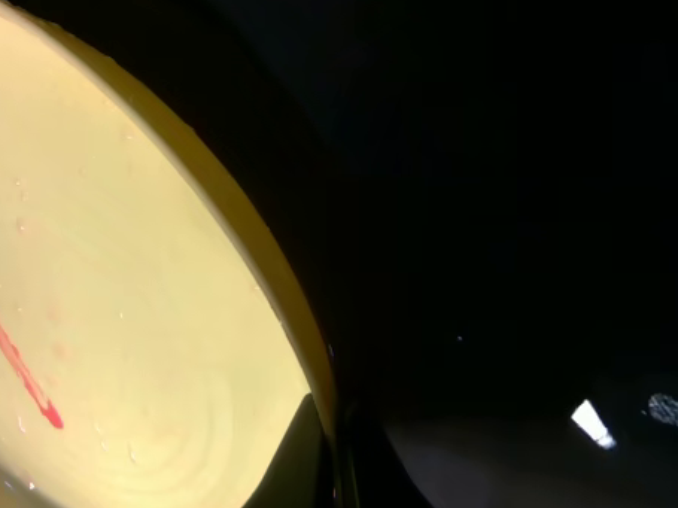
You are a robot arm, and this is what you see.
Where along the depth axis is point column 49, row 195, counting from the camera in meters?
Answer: Approximately 0.109 meters
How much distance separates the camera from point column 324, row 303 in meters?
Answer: Approximately 0.091 meters
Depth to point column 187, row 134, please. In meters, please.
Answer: Approximately 0.089 meters
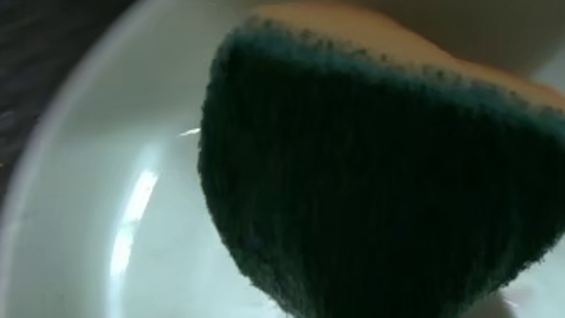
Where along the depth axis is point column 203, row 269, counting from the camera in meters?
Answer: Approximately 0.124 meters
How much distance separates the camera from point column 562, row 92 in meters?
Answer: Approximately 0.103 meters
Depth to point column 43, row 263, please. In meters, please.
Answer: Approximately 0.130 meters
